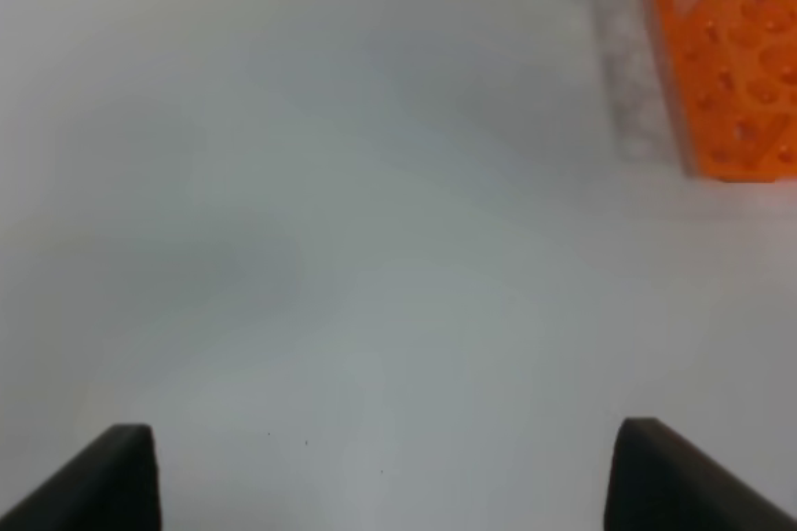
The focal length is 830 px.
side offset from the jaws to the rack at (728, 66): 17cm right
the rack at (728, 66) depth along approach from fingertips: 30cm
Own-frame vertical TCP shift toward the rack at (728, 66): up
